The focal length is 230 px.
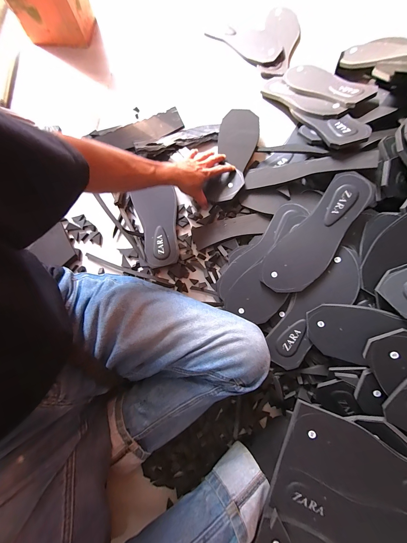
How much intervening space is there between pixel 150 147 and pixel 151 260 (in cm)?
28.2

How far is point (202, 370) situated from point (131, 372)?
0.131m

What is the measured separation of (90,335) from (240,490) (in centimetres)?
33.8

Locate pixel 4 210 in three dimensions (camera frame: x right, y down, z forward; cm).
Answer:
(-18.8, -5.7, 21.6)

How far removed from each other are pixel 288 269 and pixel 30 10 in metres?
0.949

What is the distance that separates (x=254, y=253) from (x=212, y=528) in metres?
0.448

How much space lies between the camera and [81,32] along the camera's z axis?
2.116 feet

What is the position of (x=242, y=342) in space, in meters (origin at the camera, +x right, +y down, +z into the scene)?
(0.062, 0.112, 0.365)

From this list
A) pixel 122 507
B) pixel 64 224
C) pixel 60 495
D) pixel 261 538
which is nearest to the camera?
pixel 60 495

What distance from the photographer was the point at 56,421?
35.7 centimetres

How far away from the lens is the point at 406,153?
1.379 feet

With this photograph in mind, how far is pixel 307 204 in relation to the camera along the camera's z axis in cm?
49.8

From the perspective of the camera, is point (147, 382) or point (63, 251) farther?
point (63, 251)

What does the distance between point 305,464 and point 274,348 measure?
0.177 m

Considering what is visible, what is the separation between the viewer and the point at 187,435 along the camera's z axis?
0.449 metres

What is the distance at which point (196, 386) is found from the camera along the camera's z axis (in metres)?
0.384

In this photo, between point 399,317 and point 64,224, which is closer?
point 399,317

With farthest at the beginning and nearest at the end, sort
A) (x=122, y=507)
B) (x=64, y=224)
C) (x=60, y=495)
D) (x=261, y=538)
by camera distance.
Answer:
(x=64, y=224) > (x=122, y=507) > (x=261, y=538) > (x=60, y=495)

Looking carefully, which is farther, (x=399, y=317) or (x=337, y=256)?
(x=337, y=256)

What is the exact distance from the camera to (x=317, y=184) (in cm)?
50.6

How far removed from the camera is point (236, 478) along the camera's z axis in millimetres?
367

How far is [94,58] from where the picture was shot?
697mm

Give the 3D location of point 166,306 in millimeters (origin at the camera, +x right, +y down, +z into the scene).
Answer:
(-64, 62, 400)
